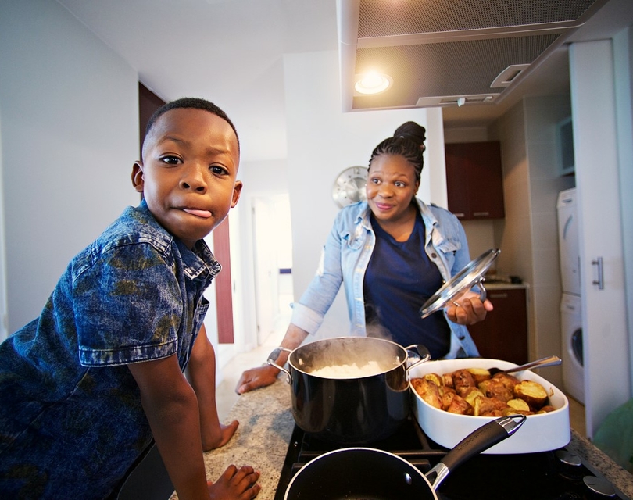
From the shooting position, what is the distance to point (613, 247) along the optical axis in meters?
2.02

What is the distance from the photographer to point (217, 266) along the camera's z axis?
0.58 metres

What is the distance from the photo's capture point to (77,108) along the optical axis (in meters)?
1.48

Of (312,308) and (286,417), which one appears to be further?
(312,308)

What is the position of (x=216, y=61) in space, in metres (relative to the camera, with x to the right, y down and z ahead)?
(-0.68, -1.29, 2.06)

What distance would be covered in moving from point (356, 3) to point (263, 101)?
2.46 meters

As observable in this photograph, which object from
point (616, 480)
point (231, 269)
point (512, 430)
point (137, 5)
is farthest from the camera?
point (231, 269)

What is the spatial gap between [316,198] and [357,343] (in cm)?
144

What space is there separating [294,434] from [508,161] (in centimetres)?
361

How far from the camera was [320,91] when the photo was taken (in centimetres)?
201

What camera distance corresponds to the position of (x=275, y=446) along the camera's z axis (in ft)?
1.99

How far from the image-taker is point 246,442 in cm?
62

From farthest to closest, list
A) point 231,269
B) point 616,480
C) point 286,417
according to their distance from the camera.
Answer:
point 231,269
point 286,417
point 616,480

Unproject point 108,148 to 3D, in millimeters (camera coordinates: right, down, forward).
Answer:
(-1133, -551, 1649)

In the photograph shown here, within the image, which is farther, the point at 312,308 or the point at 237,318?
the point at 237,318

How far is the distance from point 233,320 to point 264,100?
2965 mm

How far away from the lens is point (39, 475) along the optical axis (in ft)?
1.40

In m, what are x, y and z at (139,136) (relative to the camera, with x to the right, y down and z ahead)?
(-1.20, -0.77, 2.05)

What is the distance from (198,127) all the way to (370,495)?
591mm

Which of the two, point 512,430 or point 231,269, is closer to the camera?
point 512,430

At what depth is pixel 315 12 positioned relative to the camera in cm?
169

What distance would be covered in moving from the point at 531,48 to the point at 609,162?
82.4 inches

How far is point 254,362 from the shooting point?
13.1 feet
